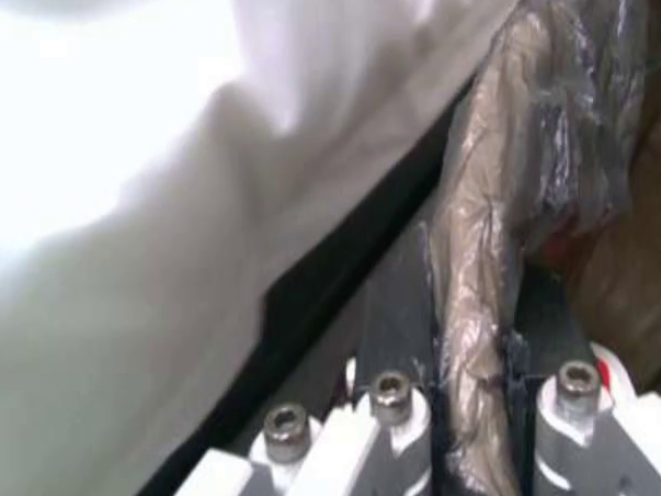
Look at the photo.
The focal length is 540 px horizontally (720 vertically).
Figure out whether the folded brown bag liner seen at (540, 132) or point (496, 396) is nearer the camera.
point (496, 396)
Point (464, 314) from the folded brown bag liner seen at (540, 132), distance? Answer in inches. Number only.
1.7
Depth reading at point (478, 201)? Answer in inches. Number only.
4.6
how far away is point (464, 314) from the camera in this shot
Answer in inches. Number only.
4.2
